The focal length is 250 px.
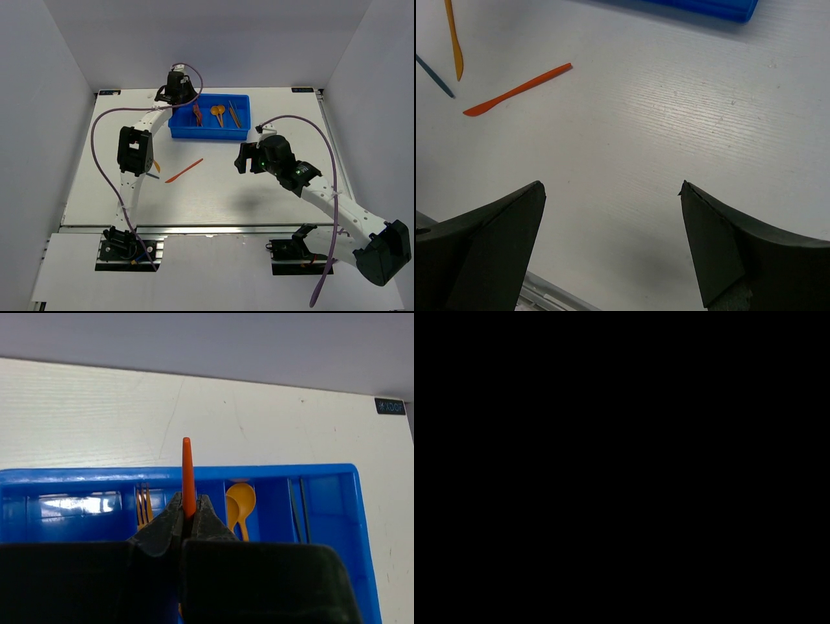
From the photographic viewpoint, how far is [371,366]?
359 millimetres

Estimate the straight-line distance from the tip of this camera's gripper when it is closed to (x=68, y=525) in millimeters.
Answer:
142

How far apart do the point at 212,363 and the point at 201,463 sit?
0.116 metres

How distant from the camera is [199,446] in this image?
0.992ft

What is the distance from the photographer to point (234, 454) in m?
0.323

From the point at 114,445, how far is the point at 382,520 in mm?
459

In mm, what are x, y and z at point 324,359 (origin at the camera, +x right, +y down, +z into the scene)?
(156, -141, 321)

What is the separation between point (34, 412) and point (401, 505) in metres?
0.598

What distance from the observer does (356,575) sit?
289 millimetres

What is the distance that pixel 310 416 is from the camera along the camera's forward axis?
0.398 m

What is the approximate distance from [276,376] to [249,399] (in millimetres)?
50

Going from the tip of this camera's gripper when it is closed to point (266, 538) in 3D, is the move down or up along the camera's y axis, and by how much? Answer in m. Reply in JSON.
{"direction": "down", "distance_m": 0.065}

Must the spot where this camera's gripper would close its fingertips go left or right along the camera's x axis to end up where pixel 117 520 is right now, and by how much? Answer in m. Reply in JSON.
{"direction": "left", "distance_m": 0.076}

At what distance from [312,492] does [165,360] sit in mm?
247

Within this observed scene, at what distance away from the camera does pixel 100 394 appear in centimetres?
26.0

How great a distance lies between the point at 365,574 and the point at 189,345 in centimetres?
31.2

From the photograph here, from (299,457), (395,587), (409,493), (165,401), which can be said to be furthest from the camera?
(409,493)

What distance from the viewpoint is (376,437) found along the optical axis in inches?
18.52

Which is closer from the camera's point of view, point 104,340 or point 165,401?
point 104,340

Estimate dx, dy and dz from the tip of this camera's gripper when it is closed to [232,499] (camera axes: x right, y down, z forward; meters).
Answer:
(0.039, 0.015, 0.131)

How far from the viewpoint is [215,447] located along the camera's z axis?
1.024ft

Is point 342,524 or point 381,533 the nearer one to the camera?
point 342,524

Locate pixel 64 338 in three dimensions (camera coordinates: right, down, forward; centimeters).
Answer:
(-11.9, -11.4, 21.7)

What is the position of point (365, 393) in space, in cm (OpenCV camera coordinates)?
(30.5, -14.6, 47.1)

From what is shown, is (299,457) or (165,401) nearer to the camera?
(165,401)

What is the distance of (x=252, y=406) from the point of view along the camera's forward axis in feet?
1.141

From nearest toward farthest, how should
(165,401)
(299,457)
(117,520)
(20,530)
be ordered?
1. (20,530)
2. (117,520)
3. (165,401)
4. (299,457)
